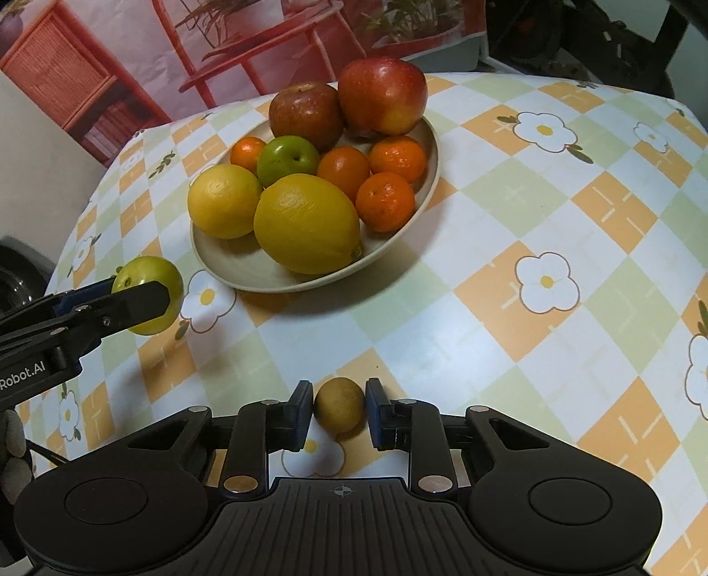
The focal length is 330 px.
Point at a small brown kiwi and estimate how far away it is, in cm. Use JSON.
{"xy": [337, 409], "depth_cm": 13.3}
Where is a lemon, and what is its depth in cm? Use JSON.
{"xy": [305, 224], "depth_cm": 17.0}
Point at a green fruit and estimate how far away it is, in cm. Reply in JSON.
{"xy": [286, 154], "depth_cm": 20.3}
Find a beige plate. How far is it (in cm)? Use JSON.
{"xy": [239, 262], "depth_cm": 23.1}
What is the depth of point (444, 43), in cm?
74.5
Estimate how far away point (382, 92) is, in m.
0.169
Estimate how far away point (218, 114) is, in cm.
36.8
